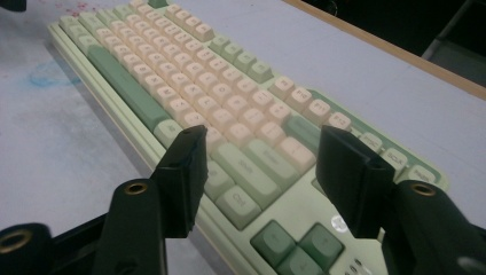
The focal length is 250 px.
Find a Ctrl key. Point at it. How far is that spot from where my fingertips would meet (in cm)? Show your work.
Where the fingertips would meet: at (261, 156), depth ≈ 11.2 cm
Ctrl key: at (238, 207), depth ≈ 14.1 cm
Forward = object depth − fingertip depth = 14.1 − 11.2 = 2.9 cm
Right of the fingertips ≈ -1.1 cm
Down from the fingertips ≈ 3.1 cm
Total distance = √(forward² + right² + down²) = √(2.9² + (-1.1)² + 3.1²) = 4.4 cm
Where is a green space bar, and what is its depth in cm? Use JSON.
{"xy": [150, 114], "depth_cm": 18.1}
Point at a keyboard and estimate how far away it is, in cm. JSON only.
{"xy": [172, 77], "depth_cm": 21.0}
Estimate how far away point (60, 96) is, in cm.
21.9
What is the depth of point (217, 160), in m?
0.17
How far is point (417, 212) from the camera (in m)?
0.06
